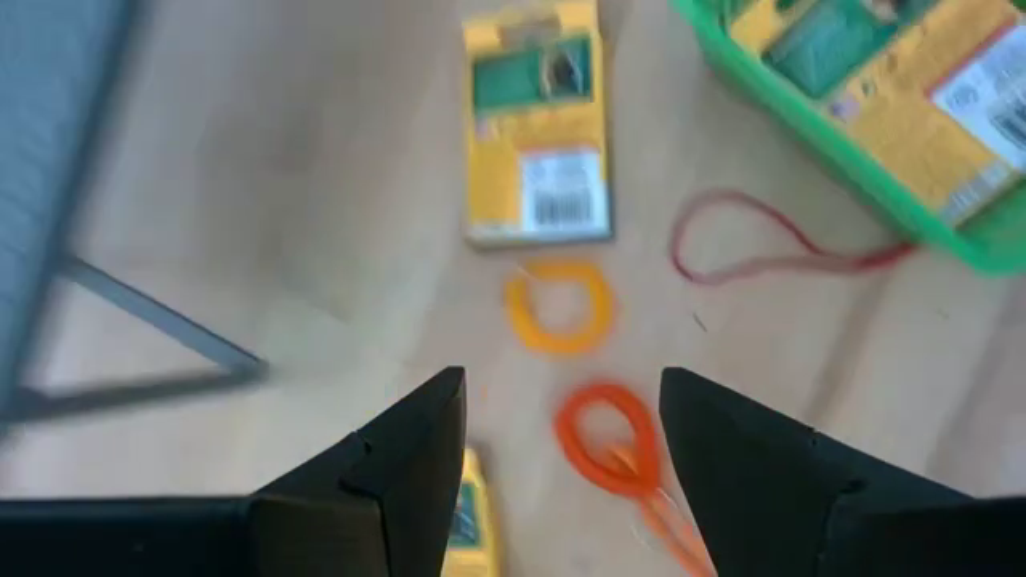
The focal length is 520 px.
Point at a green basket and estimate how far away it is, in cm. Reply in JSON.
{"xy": [985, 241], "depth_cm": 16.9}
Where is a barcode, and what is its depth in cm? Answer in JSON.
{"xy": [561, 209], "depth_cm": 24.8}
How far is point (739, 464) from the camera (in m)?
0.076
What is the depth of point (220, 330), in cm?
32.9
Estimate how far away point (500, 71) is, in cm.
26.2
